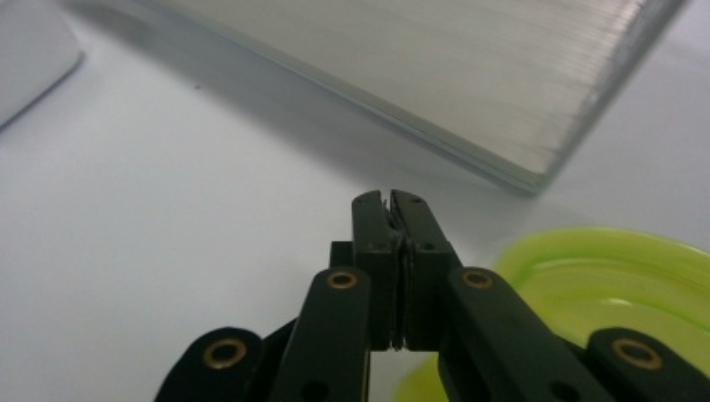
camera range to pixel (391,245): 0.080 m.
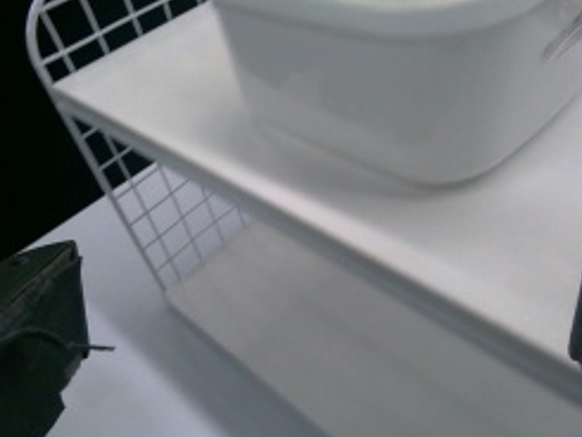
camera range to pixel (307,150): 0.199 m.
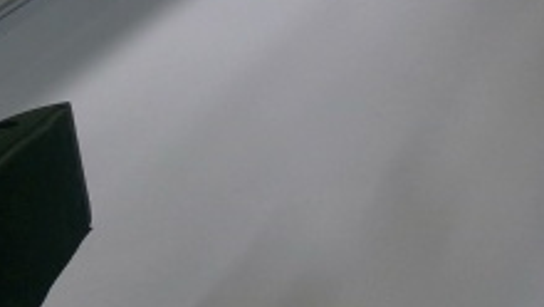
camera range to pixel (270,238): 0.149 m.
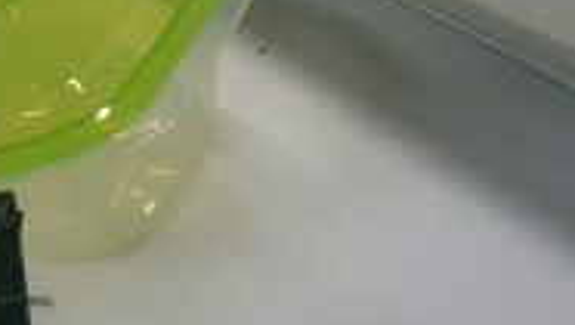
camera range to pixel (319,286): 0.171 m.
